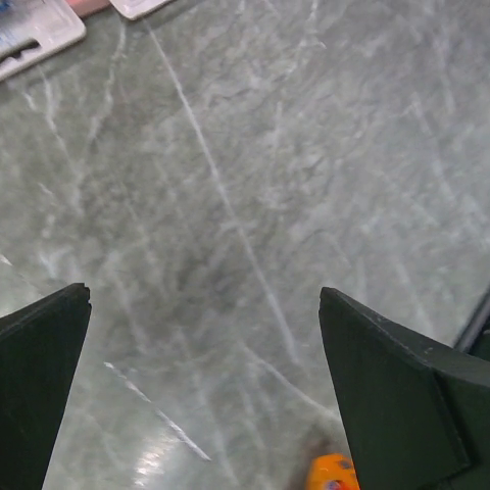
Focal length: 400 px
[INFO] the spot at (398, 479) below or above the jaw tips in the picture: below
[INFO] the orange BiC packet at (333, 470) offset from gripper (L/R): right: 9cm
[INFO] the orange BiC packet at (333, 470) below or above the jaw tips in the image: below
